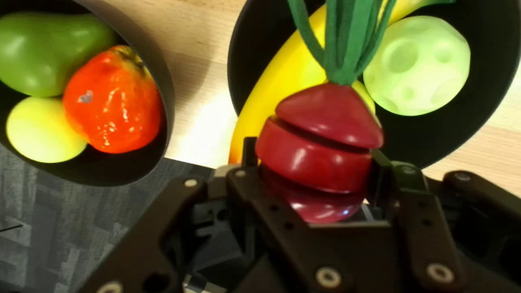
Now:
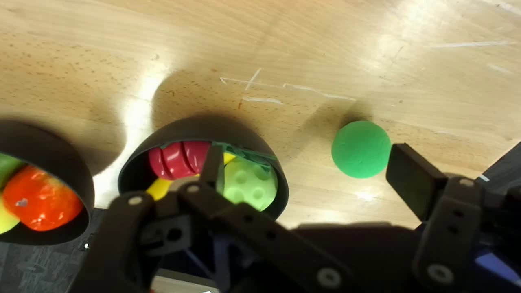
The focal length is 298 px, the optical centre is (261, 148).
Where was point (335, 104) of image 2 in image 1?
out of view
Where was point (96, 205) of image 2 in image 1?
[172, 150]
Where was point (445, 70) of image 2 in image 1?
out of view
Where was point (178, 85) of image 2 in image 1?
out of view
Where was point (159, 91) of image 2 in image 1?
out of view
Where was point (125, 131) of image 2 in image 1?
[222, 18]
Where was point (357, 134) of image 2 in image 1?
out of view
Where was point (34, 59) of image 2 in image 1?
out of view
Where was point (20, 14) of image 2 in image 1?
out of view
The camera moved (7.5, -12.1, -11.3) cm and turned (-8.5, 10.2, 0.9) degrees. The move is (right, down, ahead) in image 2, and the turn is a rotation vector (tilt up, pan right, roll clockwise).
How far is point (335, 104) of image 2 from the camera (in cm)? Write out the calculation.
In image 1: out of view, so can't triangulate
Depth by eye ≈ 30.5 cm
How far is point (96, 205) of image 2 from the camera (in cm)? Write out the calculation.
In image 1: (172, 150)
Lens distortion: small
Corrected for the turn = (172, 150) rotated by (8.5, -10.2, -0.9) degrees = (109, 106)
Parallax in y = 106 − 205 = -99 px
Pixels from centre = 106 − 148 = -42 px
Depth = (focal length × move down − pixels from centre × move ahead) ÷ parallax = (298 × (-12.1) − (-42) × (-11.3)) ÷ (-99) = (-3605.8 − 474.6) ÷ (-99) = -4080.4 ÷ (-99) = 41.2 cm
